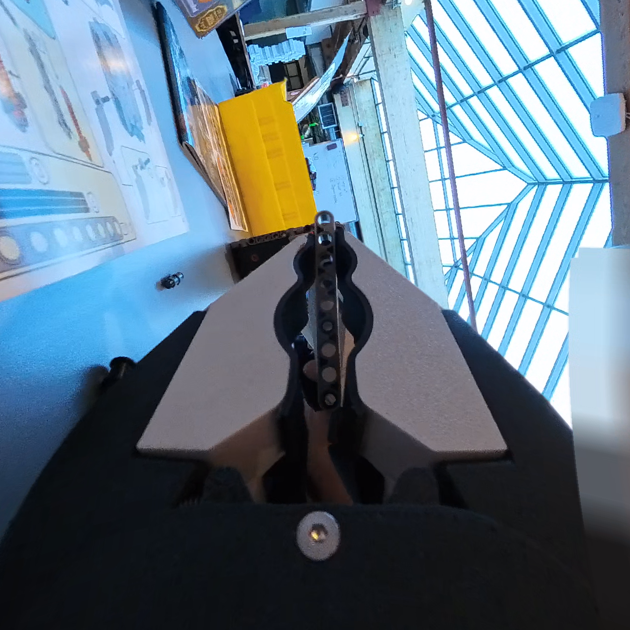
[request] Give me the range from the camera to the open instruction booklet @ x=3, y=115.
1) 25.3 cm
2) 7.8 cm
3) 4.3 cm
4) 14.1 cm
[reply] 2
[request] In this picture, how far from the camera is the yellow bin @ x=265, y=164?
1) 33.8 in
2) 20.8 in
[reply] 2
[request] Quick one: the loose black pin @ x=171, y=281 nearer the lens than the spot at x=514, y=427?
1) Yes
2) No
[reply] 2
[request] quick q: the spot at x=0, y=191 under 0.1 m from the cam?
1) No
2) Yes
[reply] 2
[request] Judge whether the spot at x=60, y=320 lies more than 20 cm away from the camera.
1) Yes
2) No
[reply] 2
